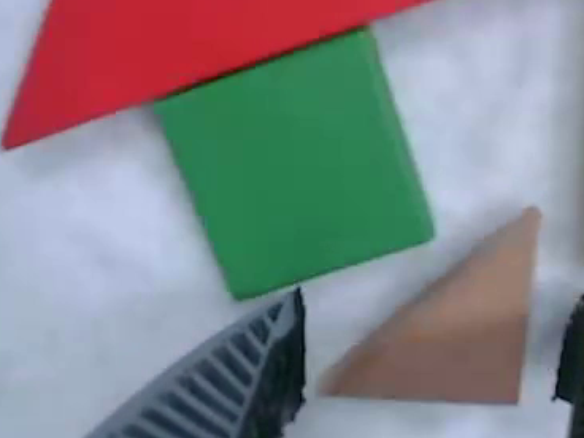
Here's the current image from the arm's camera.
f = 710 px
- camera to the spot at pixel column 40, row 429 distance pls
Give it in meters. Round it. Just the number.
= 0.14
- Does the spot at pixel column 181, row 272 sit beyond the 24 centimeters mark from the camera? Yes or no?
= No.
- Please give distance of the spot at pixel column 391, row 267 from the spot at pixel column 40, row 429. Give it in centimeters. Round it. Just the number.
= 8
